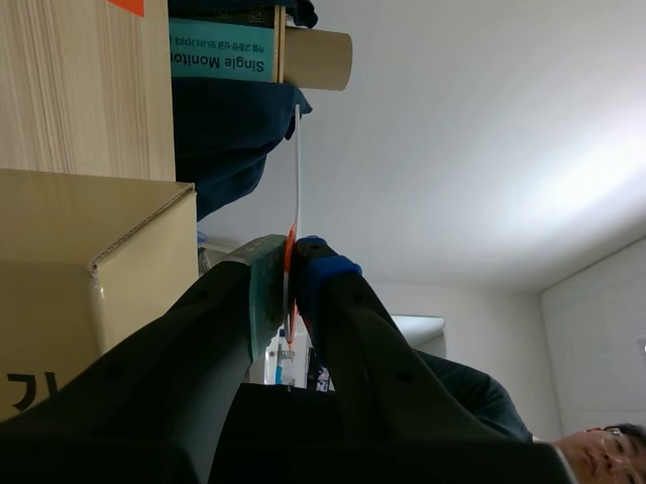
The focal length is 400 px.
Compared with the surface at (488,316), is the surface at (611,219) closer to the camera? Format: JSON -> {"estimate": true}
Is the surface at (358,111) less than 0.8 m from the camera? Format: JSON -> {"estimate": false}
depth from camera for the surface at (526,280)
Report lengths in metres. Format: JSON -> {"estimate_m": 2.38}
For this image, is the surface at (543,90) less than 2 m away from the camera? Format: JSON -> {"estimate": true}
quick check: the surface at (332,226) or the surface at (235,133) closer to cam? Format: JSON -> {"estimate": "surface at (235,133)"}
